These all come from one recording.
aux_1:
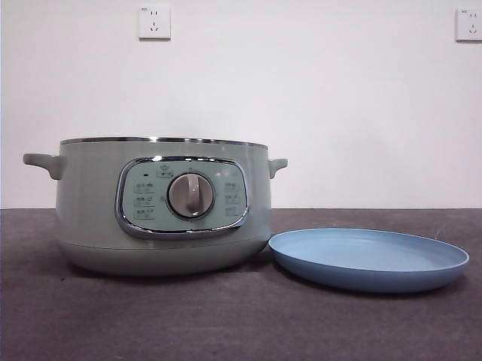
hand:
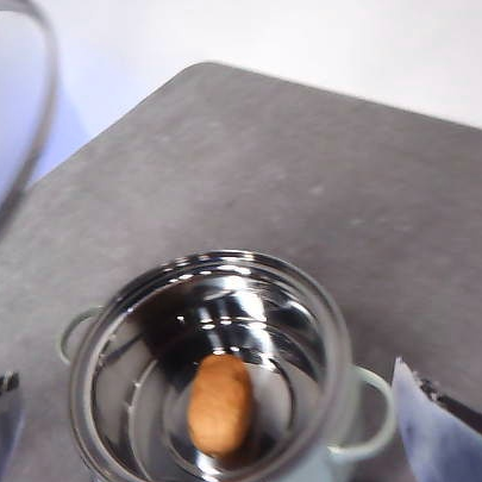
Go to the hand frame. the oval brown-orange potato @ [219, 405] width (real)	5 cm.
